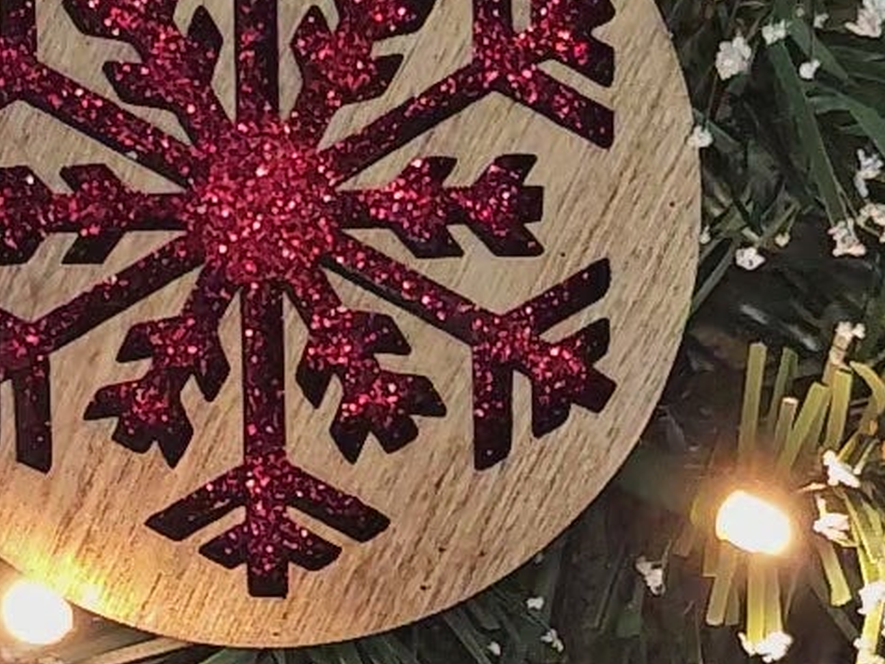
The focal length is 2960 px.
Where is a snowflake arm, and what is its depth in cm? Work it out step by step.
Pixel: (508, 58)
Edges: (339, 159), (610, 2)
Size in pixels = sqrt((610 - 339)^2 + (159 - 2)^2) = 313 px
Real size: about 3.0 cm
Depth = focal length * real size / size in pixels = 2960 * 3.0 / 313 = 28.4 cm
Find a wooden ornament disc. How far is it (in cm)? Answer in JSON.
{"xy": [257, 198], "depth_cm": 28.2}
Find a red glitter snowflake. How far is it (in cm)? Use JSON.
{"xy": [261, 198], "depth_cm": 28.2}
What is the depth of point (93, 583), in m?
0.287
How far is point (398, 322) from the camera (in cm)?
28.4
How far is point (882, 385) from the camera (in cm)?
28.8
